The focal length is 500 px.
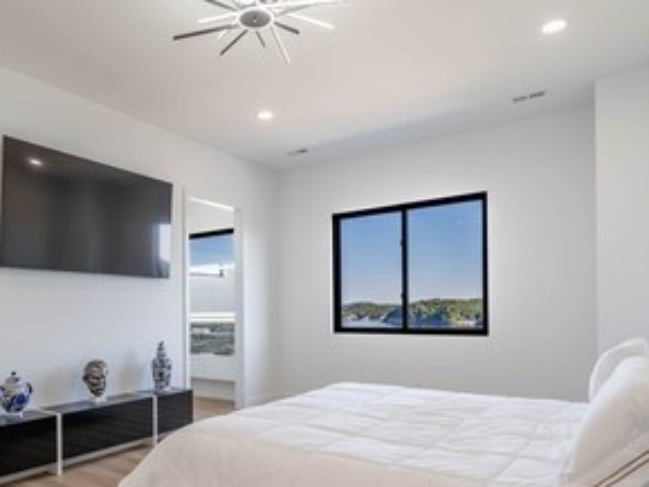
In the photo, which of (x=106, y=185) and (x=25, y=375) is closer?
(x=25, y=375)

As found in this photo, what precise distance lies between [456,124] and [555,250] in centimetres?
145

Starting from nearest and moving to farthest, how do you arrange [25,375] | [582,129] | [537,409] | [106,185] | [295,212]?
[537,409] → [25,375] → [106,185] → [582,129] → [295,212]

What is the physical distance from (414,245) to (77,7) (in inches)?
152

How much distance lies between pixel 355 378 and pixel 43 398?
3287 millimetres

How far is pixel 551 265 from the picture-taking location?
4878 mm

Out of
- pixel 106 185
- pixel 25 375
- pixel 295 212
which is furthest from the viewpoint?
pixel 295 212

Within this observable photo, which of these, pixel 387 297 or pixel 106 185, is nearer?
pixel 106 185

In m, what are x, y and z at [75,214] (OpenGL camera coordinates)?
(-1.99, 0.20, -3.75)

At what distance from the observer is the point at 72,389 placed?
3.67m

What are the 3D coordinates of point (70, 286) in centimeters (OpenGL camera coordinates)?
(-208, -36, -378)

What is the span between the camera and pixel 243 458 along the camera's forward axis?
1.86m

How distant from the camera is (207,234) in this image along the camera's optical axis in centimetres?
680

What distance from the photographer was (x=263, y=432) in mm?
2064

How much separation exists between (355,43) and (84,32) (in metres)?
1.71

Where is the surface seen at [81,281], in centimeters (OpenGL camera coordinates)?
(-203, -34, -388)

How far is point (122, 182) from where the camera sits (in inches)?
164

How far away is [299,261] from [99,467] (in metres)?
3.40

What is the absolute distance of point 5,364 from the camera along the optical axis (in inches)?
127

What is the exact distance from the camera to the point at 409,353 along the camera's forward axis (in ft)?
17.6

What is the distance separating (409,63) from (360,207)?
2180mm

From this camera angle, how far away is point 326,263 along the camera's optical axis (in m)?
5.96
